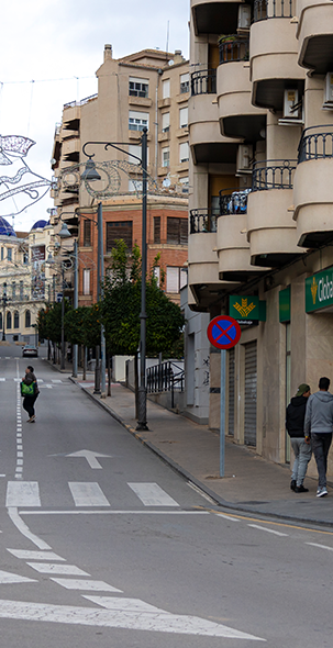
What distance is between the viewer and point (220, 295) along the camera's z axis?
97.7 ft

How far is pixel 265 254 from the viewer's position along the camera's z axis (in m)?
19.4

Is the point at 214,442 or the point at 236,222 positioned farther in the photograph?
the point at 214,442

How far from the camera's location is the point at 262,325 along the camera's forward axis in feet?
79.2

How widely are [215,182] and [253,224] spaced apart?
990 centimetres

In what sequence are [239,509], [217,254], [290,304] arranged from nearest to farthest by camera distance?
[239,509], [290,304], [217,254]

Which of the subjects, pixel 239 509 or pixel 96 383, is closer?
pixel 239 509

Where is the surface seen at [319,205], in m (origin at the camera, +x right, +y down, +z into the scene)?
(2.37, -1.83, 15.84)

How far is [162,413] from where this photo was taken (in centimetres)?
3852

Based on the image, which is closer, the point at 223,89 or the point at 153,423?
the point at 223,89

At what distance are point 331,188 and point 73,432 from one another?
16.0m

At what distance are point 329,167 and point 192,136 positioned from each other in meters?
11.5

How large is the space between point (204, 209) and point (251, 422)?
5639mm

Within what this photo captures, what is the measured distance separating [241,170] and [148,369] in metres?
24.7

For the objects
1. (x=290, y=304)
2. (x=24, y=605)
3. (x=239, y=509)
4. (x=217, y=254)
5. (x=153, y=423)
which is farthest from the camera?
(x=153, y=423)

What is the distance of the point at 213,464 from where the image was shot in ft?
70.9

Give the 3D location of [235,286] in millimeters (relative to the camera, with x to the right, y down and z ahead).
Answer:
(1823, -998, 26883)

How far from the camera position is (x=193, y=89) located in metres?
27.5

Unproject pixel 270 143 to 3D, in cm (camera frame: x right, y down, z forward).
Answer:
(216, -374, 2109)

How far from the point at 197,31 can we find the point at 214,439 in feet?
37.0

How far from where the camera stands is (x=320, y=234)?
16.4 meters

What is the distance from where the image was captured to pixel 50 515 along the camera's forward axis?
14.3 metres

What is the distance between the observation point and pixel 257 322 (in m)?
24.0
